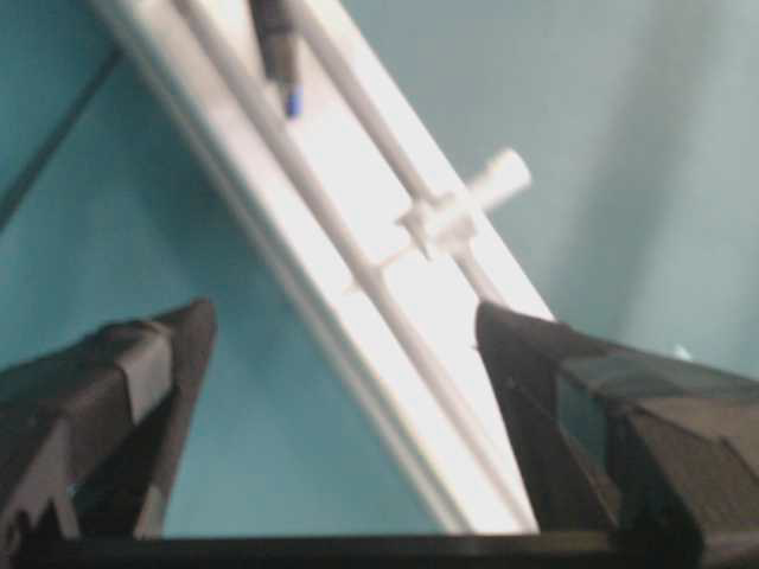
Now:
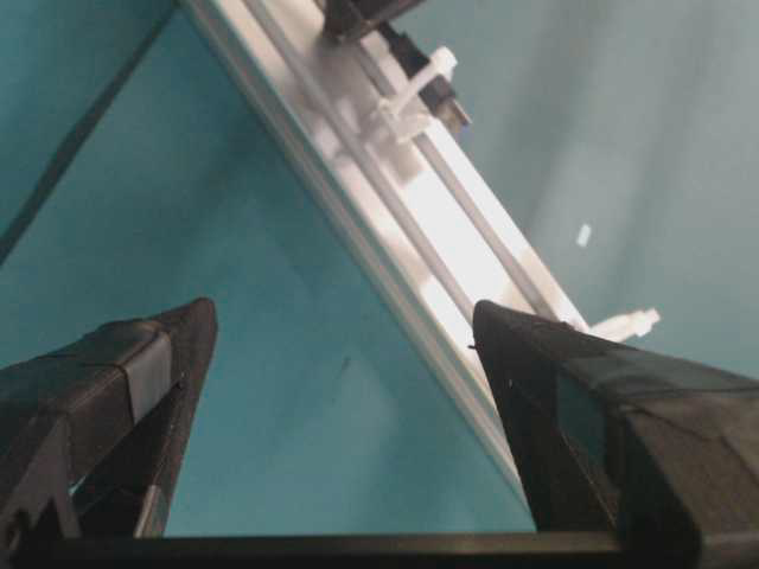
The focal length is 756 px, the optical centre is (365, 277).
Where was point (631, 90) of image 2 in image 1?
[742, 156]
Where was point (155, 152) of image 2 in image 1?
[79, 287]
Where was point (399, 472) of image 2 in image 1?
out of view
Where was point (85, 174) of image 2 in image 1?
out of view
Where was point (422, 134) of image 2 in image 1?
[467, 252]
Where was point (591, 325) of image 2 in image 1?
hidden
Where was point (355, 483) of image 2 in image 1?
out of view
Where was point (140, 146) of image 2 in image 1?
[56, 279]
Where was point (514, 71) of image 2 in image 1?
[589, 136]
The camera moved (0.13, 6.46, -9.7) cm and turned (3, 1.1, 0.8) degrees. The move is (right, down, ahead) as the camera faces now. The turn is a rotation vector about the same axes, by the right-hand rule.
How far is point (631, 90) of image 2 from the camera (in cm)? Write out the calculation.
Same point in image 1: (742, 156)
Lens distortion: small
Corrected for the turn = (742, 156) rotated by (-3, -1.1, -0.8) degrees = (720, 192)
Shift in y = 192 - 90 = 102 px
Pixels from centre = 192 - 277 = -85 px
Depth = (focal length · move down - pixels from centre · move ahead) / shift = (756 · 6.46 - (-85) · (-9.7)) / 102 = (4883.76 - 824.5) / 102 = 4059.26 / 102 = 39.8 cm
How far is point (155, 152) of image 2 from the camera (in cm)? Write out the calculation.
Same point in image 1: (79, 287)
Lens distortion: small
Corrected for the turn = (79, 287) rotated by (-3, -1.1, -0.8) degrees = (62, 331)
Shift in y = 331 - 152 = 179 px
Pixels from centre = 331 - 277 = 54 px
Depth = (focal length · move down - pixels from centre · move ahead) / shift = (756 · 6.46 - 54 · (-9.7)) / 179 = (4883.76 - (-523.8)) / 179 = 5407.56 / 179 = 30.2 cm
